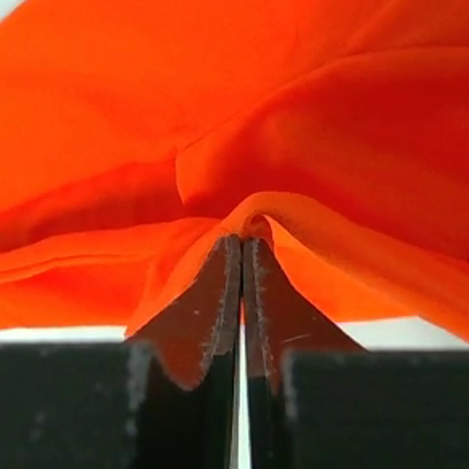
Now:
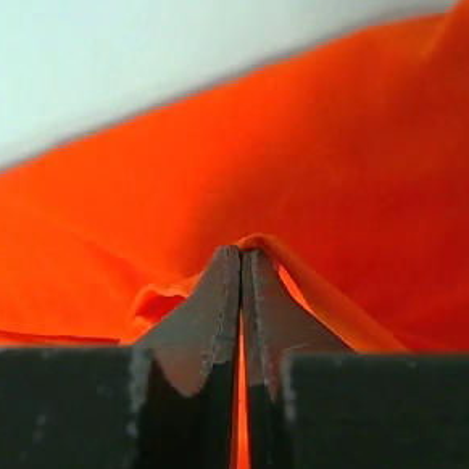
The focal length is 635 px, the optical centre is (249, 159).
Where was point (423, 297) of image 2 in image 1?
[356, 39]
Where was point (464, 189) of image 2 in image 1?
out of view
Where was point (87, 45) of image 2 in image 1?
out of view
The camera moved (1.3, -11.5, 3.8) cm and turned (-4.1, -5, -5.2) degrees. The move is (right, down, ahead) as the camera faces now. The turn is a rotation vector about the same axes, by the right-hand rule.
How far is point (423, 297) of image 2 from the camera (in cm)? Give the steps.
Match in image 1: (356, 39)
Lens distortion: small
Corrected for the turn = (356, 39) rotated by (4.1, 5, 5.2) degrees = (429, 2)
Disparity in y = 2 − 297 = -295 px
Pixels from centre = 2 − 159 = -157 px
Depth = (focal length × move down − pixels from centre × move ahead) ÷ disparity = (635 × (-11.5) − (-157) × 3.8) ÷ (-295) = (-7302.5 − (-596.6)) ÷ (-295) = -6705.9 ÷ (-295) = 22.7 cm
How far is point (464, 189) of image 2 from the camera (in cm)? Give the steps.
Match in image 1: out of view, so can't triangulate
Depth ≈ 20.8 cm
